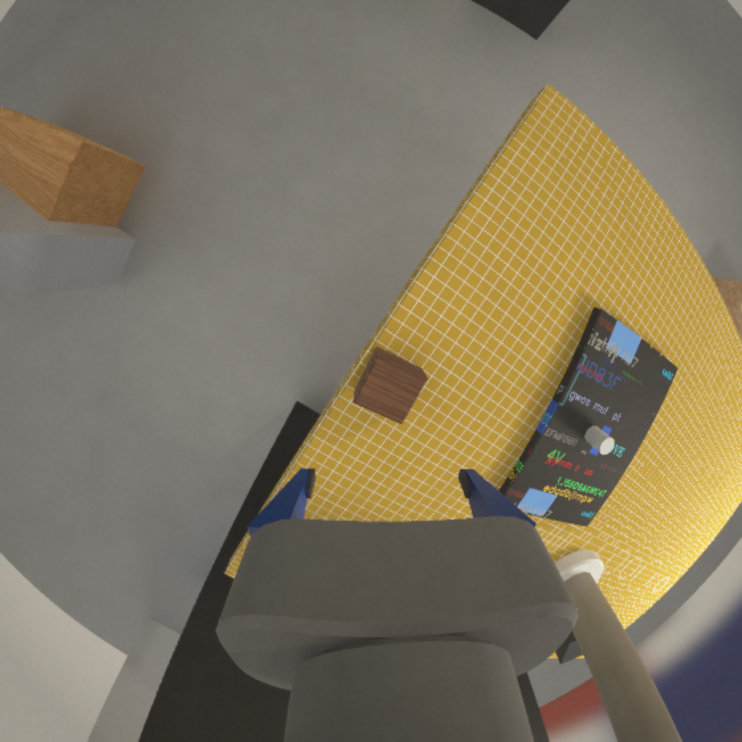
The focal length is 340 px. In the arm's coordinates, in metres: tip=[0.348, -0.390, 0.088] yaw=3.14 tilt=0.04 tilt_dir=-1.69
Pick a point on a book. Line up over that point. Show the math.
Book: pixel (586, 398)
Going straight down, the gripper lands at: (382, 414)
Error right in the picture ≈ 0.169 m
Error up in the picture ≈ 0.003 m
Picture right, in the arm's axes = (cos(yaw), sin(yaw)) = (cos(3.14), sin(3.14)) = (-1.000, 0.002)
Picture up, in the arm's axes = (-sin(yaw), cos(yaw)) = (-0.002, -1.000)
Move = error right · picture right + error up · picture up = 0.169 · (-1.000, 0.002) + 0.003 · (-0.002, -1.000) = (-0.169, -0.003) m
New position = tip + move = (0.348, -0.390) + (-0.169, -0.003) = (0.179, -0.393) m
Length of the move = √((-0.169)² + (-0.003)²) = 0.169 m
Lined up before moving (within 0.02 m)? 0.169 ≥ 0.02, so no
